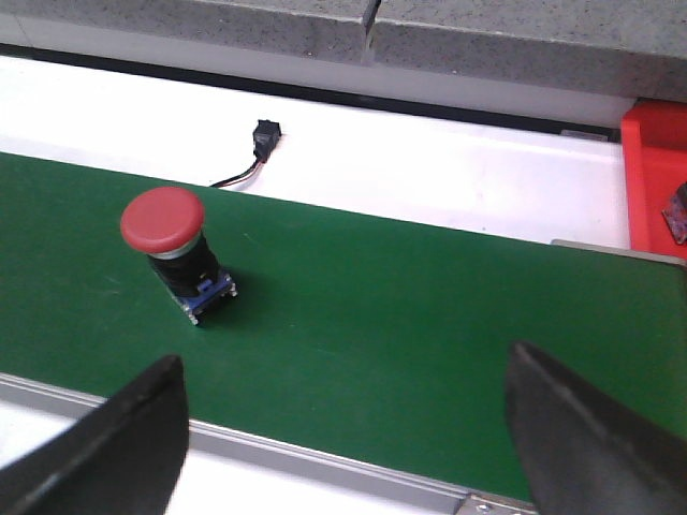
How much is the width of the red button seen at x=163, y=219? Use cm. 3.3 cm
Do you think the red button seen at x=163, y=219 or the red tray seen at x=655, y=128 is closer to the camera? The red button
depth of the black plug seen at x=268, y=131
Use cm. 46.3 cm
